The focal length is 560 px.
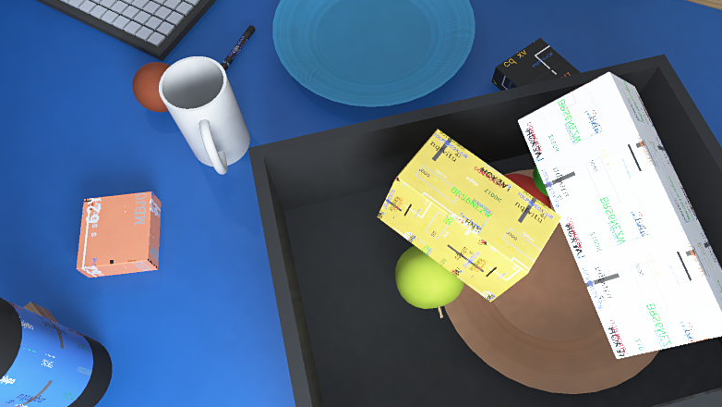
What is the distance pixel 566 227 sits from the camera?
44.2 cm

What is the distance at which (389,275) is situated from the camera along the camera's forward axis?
56.7cm

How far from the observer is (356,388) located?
52.1 cm

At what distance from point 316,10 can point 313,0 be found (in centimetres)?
1.5

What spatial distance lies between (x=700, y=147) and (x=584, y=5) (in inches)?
11.89

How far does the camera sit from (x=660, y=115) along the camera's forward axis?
53.7cm

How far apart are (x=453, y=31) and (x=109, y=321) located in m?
0.51

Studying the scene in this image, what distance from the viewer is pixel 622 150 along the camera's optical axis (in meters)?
0.41

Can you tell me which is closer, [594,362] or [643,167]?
[643,167]

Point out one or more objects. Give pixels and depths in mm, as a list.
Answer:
- box [629, 220]: 413 mm
- plate [373, 34]: 701 mm
- mug [213, 117]: 553 mm

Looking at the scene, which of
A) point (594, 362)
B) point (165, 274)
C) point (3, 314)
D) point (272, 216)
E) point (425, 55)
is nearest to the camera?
point (3, 314)

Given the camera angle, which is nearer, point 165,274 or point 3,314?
point 3,314

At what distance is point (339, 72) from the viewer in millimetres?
677

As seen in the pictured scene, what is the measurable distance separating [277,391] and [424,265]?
18.5 centimetres

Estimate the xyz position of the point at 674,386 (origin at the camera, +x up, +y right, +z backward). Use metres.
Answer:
(-0.167, 0.288, -0.513)

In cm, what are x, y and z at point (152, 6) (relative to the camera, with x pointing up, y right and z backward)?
(25.3, -26.8, -71.7)

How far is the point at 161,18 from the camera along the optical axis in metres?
0.71

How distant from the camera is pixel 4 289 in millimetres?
576
